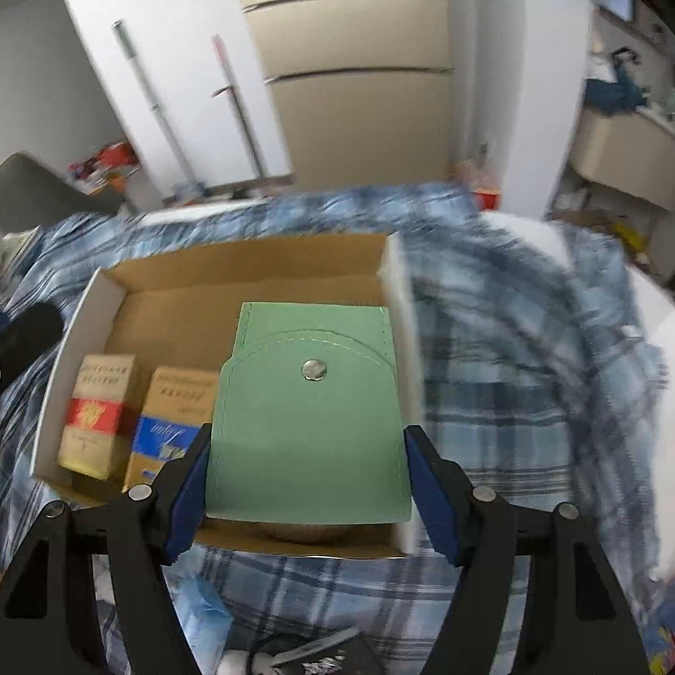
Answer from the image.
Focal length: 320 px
**Question:** i wonder if the green pouch at (302, 450) is wider than 2.8 centimeters
Yes or no?
**Answer:** yes

**Question:** need distance the cardboard box at (169, 308) to the green pouch at (302, 450)
Answer in centimetres.
**Answer:** 18.9 centimeters

**Question:** Say the depth of the cardboard box at (169, 308). Answer in centimetres.
**Answer:** 24.1 centimeters

